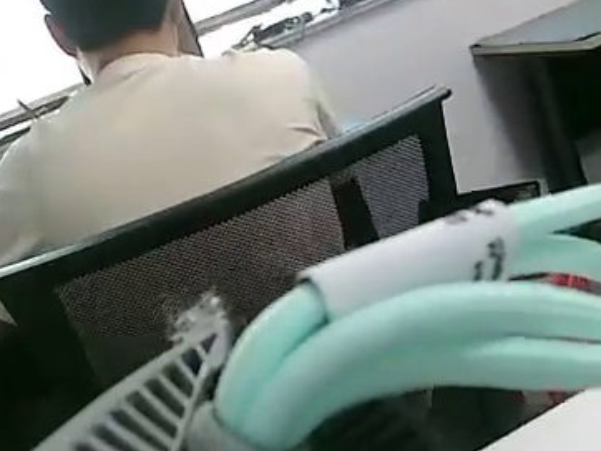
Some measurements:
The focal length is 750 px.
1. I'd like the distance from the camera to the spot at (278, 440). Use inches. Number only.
3.7
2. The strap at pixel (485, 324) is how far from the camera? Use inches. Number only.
3.9
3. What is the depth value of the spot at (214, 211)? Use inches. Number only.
27.9
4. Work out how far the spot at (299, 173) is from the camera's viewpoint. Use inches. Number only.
28.1
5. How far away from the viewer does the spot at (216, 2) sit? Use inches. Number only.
88.3
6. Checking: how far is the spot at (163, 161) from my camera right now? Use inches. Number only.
35.9
